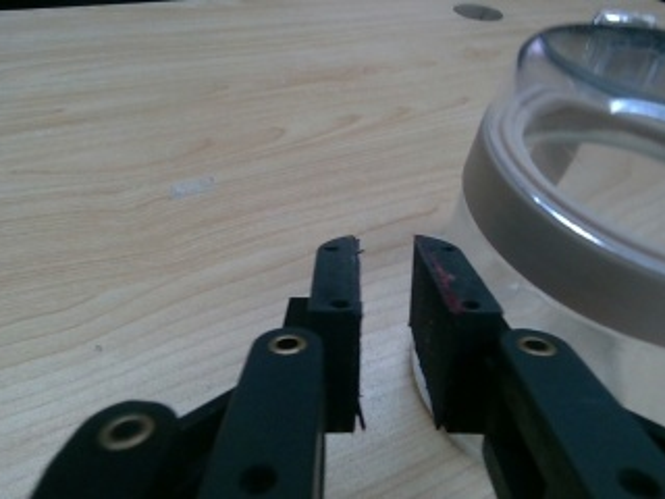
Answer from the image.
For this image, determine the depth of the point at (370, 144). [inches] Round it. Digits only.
10

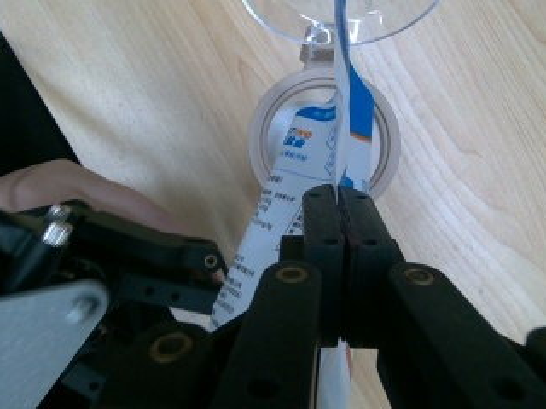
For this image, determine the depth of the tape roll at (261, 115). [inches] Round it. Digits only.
7

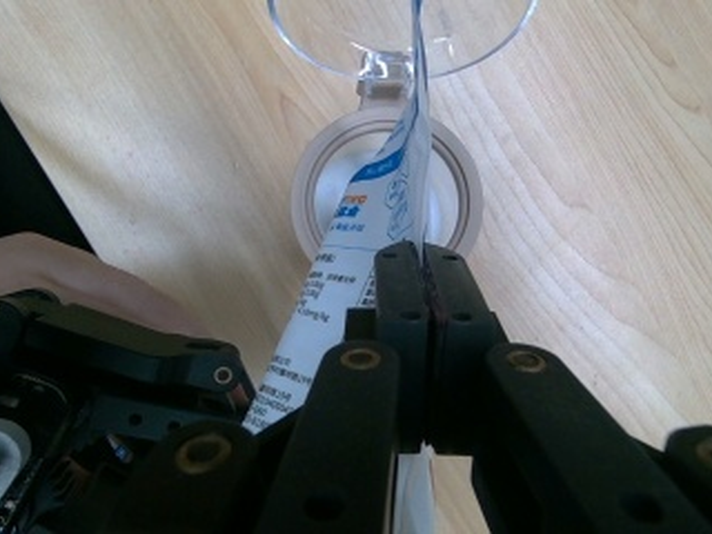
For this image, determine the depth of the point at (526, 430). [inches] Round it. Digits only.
2

